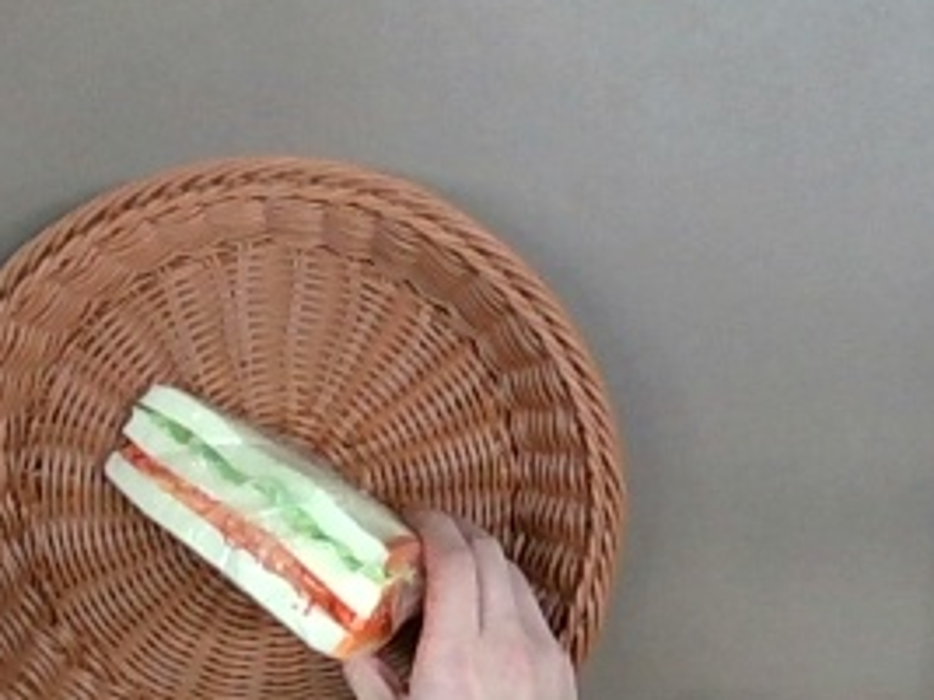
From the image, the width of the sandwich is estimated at 53 millimeters.
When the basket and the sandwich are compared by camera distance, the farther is the basket.
